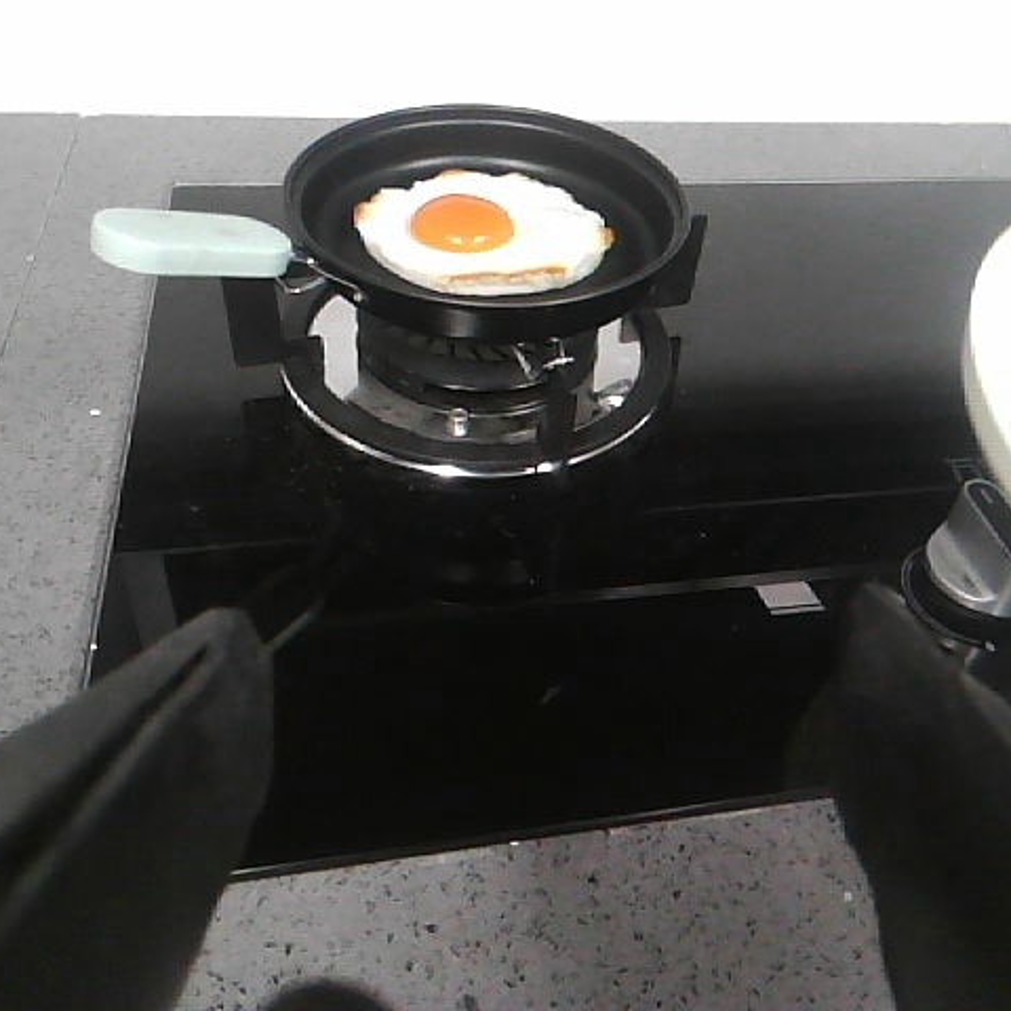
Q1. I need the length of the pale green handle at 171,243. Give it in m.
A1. ~0.062 metres

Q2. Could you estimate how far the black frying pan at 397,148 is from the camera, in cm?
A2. ~46.8 centimetres

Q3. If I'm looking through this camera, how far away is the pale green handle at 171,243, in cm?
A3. ~32.2 centimetres

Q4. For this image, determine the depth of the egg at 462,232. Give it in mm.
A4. ~419 millimetres

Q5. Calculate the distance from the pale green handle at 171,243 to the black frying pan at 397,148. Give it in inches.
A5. ~6.7 inches

